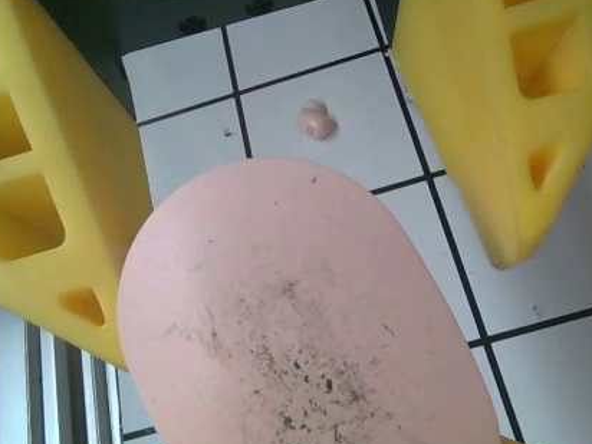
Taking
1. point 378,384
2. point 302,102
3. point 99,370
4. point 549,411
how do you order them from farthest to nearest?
point 302,102
point 99,370
point 549,411
point 378,384

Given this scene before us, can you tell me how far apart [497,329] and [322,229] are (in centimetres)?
23.9

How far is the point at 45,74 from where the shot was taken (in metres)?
0.08

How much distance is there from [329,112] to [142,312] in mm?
303

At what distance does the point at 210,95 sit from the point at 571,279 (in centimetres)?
25.2

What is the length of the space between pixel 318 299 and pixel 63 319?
0.124ft

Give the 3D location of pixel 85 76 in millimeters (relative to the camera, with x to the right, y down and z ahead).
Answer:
(-34, -23, 96)

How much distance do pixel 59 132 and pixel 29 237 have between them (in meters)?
0.02

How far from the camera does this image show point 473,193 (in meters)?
0.09

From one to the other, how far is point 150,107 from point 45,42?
0.33 m

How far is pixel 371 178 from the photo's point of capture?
1.093 ft

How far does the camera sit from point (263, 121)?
14.51 inches

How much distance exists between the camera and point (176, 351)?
2.73 inches

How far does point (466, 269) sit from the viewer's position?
0.974 ft

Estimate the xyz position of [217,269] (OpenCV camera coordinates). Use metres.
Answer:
(-0.009, 0.006, 0.069)

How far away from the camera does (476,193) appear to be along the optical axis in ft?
0.30

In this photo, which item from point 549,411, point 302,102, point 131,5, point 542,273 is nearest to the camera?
point 131,5

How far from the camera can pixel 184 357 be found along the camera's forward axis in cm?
6.9

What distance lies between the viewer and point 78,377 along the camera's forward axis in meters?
0.32

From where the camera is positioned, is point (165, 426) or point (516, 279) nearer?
point (165, 426)

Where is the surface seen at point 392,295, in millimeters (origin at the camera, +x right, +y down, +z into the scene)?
(12, 9, 67)

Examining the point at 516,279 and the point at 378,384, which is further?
the point at 516,279

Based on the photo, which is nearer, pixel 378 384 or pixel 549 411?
pixel 378 384
